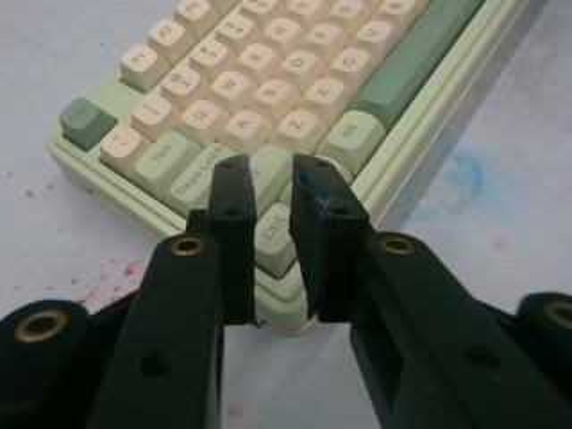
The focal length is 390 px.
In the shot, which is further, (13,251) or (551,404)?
(13,251)

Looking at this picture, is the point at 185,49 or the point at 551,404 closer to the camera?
the point at 551,404

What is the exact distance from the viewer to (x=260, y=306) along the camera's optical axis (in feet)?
0.426

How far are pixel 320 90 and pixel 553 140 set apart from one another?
9.4 cm

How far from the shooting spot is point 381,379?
0.235 feet

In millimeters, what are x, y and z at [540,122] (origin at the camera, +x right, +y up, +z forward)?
(103, 37, 167)

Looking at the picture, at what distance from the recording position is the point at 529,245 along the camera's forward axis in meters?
0.143

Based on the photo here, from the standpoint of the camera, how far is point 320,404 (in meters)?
0.127

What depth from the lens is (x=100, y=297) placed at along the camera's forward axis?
15.6cm

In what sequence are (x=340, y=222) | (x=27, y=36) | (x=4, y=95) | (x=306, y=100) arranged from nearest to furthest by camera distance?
(x=340, y=222) < (x=306, y=100) < (x=4, y=95) < (x=27, y=36)

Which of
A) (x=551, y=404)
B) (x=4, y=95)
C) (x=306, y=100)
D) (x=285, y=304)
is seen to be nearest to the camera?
(x=551, y=404)

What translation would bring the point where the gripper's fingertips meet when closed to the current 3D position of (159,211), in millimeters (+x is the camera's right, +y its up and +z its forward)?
(-42, -3, 35)

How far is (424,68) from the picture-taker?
0.158 meters

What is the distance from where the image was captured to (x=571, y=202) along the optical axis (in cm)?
14.9

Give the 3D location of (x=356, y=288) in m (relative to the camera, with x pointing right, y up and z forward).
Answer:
(0.015, -0.016, 0.084)

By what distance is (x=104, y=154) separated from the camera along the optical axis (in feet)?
0.495

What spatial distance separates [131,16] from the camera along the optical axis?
0.851ft

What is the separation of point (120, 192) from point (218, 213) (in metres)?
0.086

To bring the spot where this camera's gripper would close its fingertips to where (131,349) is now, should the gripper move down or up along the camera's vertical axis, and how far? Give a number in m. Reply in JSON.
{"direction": "down", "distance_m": 0.024}

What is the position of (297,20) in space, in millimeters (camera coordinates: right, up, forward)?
(5, 89, 178)

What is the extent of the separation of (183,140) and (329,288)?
0.093 meters

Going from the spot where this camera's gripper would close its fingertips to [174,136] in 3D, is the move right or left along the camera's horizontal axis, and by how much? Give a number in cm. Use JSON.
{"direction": "left", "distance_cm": 3.9}

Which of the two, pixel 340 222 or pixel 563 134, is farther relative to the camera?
pixel 563 134

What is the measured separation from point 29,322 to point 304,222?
61 millimetres

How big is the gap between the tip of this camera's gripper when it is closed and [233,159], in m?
0.015

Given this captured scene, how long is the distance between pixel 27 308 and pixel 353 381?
0.334ft
